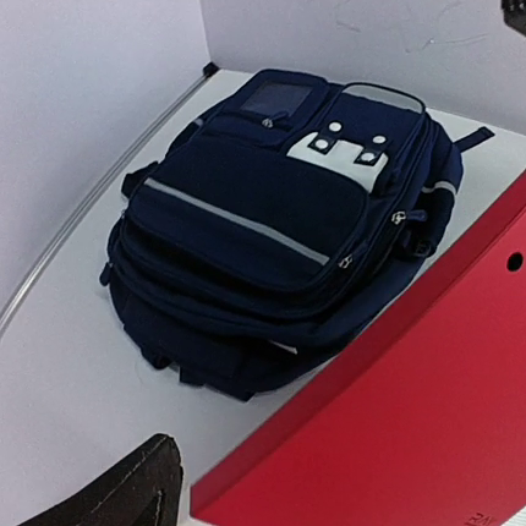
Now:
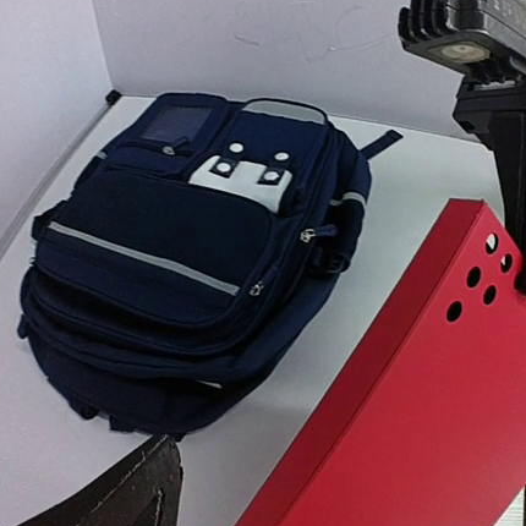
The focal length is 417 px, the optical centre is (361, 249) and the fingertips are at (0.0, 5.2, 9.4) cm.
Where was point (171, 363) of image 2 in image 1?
[254, 323]
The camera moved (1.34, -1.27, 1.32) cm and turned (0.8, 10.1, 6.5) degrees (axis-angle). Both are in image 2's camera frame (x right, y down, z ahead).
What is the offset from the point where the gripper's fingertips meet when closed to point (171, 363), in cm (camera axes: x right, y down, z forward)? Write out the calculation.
Same point in image 1: (254, 323)
Lens distortion: too large to triangulate
Estimated depth ≈ 30.4 cm
Right of the camera ≈ -15.3 cm
Down from the camera ≈ 9.2 cm
Offset = (right, down, depth) - fingertips = (-15.3, 9.2, 30.4) - (0.0, 5.2, 9.4) = (-15.3, 4.0, 21.0) cm
Would closing now pinch that exact spot? no
